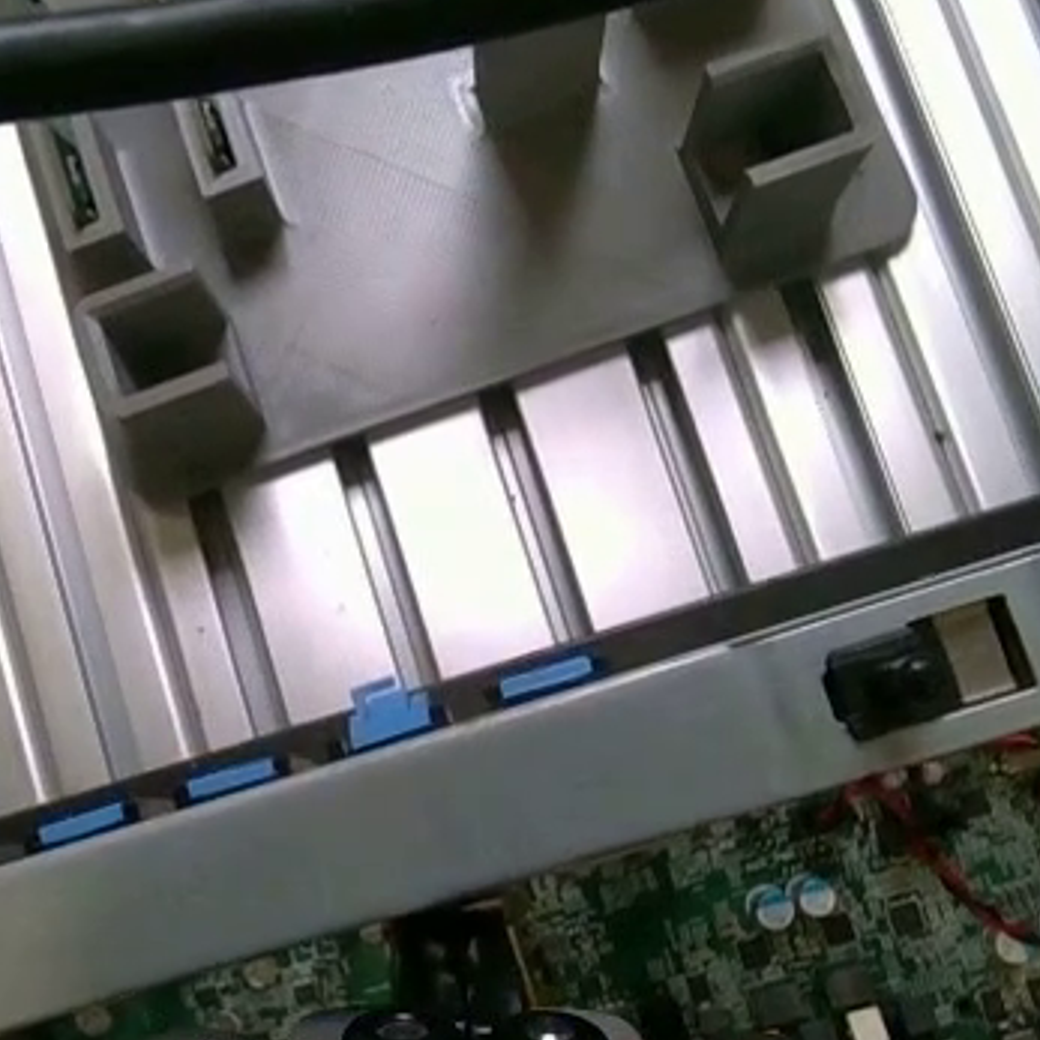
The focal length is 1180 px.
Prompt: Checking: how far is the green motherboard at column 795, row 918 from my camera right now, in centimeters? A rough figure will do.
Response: 26cm or so.

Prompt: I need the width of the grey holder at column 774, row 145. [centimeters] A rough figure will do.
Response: Looks like 4cm.

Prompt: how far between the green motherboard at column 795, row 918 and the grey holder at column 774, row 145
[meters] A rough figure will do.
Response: It comes to 0.18m.

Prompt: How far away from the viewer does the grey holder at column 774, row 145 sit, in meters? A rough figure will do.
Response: I'd estimate 0.28m.

